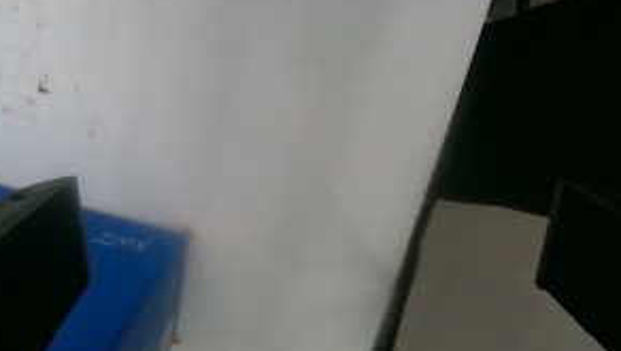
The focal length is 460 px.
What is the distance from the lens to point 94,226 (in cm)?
29.5

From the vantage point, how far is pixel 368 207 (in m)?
0.304

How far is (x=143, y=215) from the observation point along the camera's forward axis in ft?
1.036

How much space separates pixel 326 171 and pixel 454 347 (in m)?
0.957

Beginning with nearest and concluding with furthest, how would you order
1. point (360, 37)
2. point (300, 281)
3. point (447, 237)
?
1. point (360, 37)
2. point (300, 281)
3. point (447, 237)

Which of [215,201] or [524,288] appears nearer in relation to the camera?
[215,201]

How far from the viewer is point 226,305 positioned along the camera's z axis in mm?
336

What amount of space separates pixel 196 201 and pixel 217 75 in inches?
3.40

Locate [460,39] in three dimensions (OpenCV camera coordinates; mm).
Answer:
(83, -76, 267)

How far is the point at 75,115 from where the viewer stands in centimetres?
29.4

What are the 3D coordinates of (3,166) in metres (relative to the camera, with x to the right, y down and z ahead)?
(-0.220, -0.006, 0.309)

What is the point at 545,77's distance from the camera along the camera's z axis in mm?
409

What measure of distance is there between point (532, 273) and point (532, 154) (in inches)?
27.76

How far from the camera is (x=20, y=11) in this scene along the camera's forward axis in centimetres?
27.3

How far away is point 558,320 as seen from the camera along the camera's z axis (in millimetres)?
1060

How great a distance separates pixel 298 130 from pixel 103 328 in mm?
157

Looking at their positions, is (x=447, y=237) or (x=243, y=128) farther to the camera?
(x=447, y=237)
